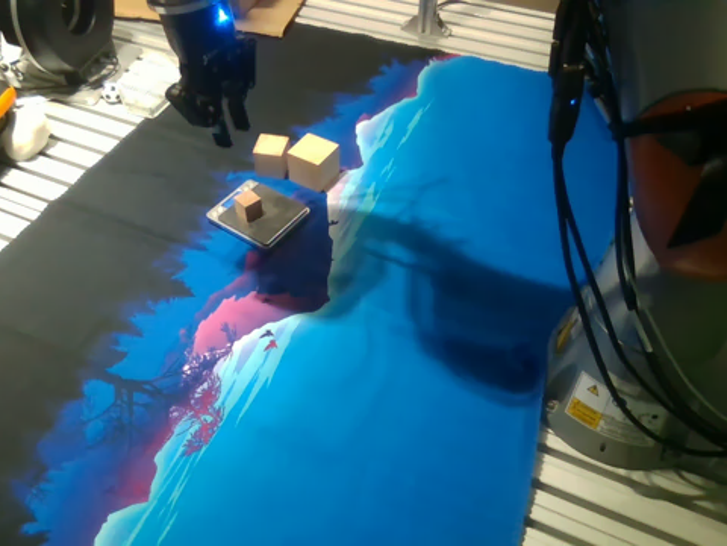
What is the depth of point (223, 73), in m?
0.784
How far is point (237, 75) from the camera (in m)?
0.795
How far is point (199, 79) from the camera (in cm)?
75.5
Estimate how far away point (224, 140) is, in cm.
82.4
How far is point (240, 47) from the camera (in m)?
0.805
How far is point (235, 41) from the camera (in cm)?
78.6
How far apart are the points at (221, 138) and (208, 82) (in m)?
0.074
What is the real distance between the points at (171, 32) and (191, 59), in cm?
3.3
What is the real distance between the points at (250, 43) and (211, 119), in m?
0.103
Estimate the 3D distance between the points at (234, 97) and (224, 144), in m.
0.056
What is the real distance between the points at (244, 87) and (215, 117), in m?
0.063
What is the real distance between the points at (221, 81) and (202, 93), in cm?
2.7
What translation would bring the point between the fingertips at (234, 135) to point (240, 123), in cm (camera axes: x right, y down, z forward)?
0.7, -1.6, 0.4
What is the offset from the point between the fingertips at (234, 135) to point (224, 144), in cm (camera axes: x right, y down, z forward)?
-0.9, 1.4, -1.7
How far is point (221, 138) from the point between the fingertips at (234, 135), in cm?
3.0
